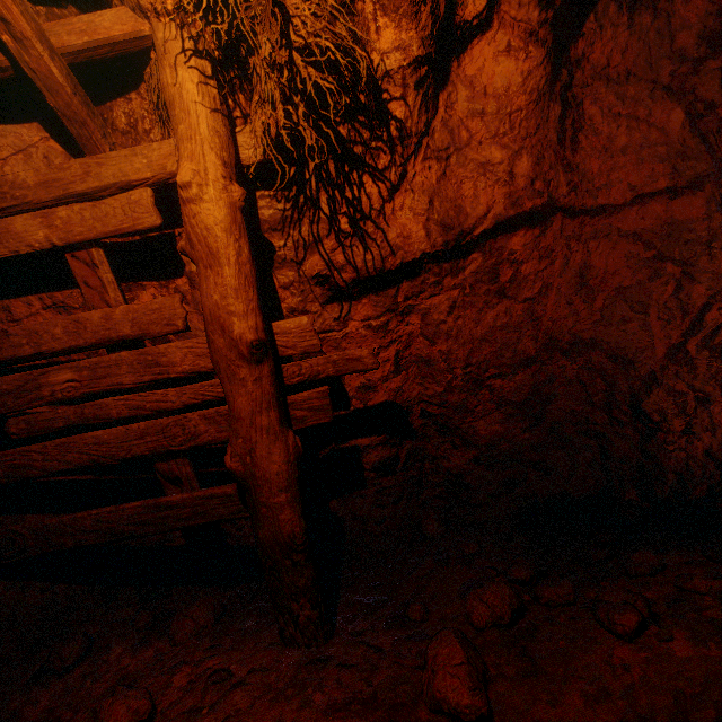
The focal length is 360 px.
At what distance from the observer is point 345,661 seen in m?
2.07

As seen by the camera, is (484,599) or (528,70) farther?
(528,70)

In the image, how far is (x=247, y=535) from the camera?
3197 mm

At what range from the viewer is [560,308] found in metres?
2.98

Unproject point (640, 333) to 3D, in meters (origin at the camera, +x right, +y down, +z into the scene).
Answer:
(2.34, -0.23, 3.03)

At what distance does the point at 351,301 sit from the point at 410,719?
244 cm

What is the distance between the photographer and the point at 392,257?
106 inches

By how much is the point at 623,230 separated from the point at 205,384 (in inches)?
134

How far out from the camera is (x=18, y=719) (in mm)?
2191

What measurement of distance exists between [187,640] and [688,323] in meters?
4.52

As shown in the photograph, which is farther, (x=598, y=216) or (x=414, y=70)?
(x=598, y=216)

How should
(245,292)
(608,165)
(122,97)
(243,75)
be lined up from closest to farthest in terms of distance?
(245,292) < (243,75) < (122,97) < (608,165)

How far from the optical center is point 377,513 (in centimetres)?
316

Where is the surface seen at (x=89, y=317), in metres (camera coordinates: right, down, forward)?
(-1.81, -0.29, 2.40)

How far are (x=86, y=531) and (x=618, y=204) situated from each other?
4.63 metres

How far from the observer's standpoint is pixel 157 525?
2467mm

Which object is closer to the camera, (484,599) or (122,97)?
(484,599)

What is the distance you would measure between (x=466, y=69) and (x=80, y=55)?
248cm

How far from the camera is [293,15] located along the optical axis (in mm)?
1670

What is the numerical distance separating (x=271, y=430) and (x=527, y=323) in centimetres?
213

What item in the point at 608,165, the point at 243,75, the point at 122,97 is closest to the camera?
the point at 243,75

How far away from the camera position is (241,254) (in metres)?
2.17

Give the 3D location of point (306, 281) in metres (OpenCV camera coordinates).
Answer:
(-0.42, -0.61, 2.78)
